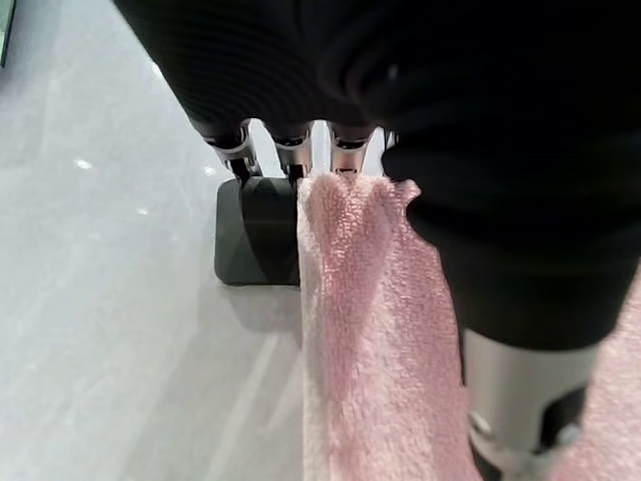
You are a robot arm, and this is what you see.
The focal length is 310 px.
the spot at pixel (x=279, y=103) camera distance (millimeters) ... 80
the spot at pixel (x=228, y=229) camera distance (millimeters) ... 205
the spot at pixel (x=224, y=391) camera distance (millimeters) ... 191
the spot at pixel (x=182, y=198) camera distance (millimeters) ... 211
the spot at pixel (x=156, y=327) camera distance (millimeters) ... 194
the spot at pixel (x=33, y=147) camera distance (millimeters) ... 205
